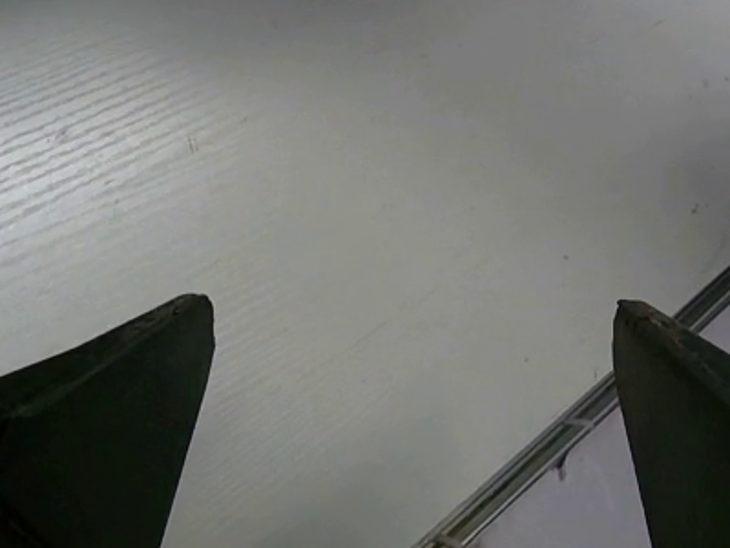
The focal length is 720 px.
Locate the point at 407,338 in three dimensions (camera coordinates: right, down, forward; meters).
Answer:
(0.020, 0.030, 0.337)

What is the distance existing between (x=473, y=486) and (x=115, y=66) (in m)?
0.24

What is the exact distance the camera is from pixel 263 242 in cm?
31.3

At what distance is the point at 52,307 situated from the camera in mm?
278

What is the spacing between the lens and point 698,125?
1.420 ft

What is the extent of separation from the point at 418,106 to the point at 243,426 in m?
0.17

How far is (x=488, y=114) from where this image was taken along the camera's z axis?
366mm

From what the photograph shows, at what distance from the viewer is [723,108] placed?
44.5 centimetres

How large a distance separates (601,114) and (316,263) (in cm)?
19.6

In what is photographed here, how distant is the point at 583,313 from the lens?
1.248 ft

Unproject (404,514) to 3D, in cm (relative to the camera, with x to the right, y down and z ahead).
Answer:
(1.8, 10.8, 32.9)

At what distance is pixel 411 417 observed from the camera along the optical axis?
1.098 ft

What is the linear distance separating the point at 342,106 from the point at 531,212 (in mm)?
116

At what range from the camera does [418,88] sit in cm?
35.1

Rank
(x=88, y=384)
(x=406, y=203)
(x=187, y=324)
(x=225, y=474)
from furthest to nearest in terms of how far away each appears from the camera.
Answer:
(x=406, y=203)
(x=225, y=474)
(x=187, y=324)
(x=88, y=384)

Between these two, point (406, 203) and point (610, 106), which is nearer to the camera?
point (406, 203)

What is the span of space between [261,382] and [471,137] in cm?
15.9

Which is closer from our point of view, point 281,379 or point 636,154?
point 281,379

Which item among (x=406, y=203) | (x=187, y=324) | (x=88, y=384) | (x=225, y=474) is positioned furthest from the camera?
(x=406, y=203)

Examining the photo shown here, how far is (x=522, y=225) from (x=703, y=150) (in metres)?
0.15

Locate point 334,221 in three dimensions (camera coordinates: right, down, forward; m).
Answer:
(-0.013, -0.024, 0.327)

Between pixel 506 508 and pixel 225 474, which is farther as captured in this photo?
pixel 506 508

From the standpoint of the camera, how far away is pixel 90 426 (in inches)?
4.10
